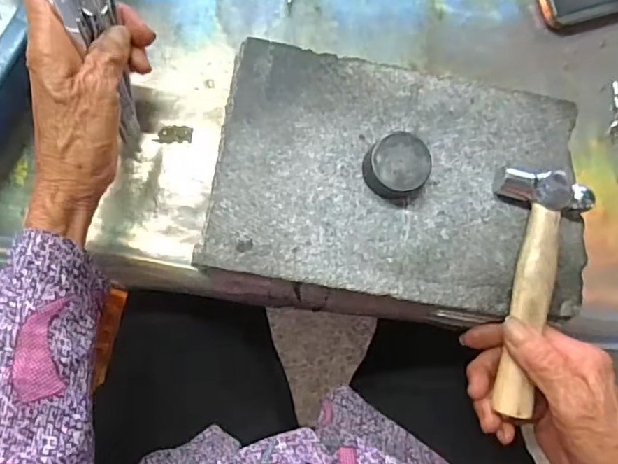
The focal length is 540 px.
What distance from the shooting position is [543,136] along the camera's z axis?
0.383 meters

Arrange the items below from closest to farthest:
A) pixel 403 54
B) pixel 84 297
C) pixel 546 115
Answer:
pixel 84 297 → pixel 546 115 → pixel 403 54

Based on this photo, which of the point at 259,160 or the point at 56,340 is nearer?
the point at 56,340

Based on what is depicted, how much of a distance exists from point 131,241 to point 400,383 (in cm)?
27.6

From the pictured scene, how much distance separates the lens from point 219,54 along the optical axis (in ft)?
1.355

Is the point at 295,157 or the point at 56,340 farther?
the point at 295,157

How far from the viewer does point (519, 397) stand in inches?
13.15

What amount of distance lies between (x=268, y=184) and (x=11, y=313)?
16.5 cm

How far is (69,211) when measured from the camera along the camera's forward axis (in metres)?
0.285

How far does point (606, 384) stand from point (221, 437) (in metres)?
0.250

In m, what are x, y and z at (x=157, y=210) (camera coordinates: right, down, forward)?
(-0.111, -0.016, 0.387)

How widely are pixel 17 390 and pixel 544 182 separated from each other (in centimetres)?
32.8

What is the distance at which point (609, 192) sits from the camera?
1.475 ft

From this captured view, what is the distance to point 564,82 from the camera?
46.0 cm

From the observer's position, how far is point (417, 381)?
0.491 m

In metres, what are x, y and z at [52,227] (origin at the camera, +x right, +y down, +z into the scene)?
(-0.137, -0.003, 0.278)

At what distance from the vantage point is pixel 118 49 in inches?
12.26

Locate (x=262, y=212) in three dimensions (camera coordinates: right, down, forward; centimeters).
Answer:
(-3.0, -1.2, 34.0)

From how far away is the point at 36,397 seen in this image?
25.8cm

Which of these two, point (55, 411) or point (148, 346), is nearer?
point (55, 411)

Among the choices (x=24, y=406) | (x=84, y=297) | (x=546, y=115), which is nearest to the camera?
(x=24, y=406)

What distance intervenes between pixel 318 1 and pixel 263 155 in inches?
6.49

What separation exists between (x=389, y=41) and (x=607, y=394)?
0.947 ft
